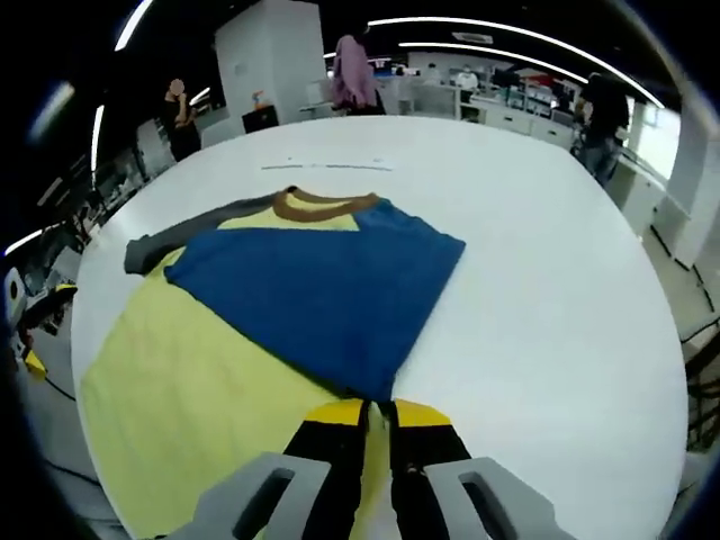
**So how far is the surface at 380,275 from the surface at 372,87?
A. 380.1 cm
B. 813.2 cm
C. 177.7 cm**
C

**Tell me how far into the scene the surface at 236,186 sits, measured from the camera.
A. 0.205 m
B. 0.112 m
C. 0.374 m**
C

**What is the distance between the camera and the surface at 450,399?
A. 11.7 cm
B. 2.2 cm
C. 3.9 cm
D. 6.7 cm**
A

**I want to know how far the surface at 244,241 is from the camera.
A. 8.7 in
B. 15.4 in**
A

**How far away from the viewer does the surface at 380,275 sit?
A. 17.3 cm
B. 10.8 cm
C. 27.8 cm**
A

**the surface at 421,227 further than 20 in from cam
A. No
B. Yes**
A

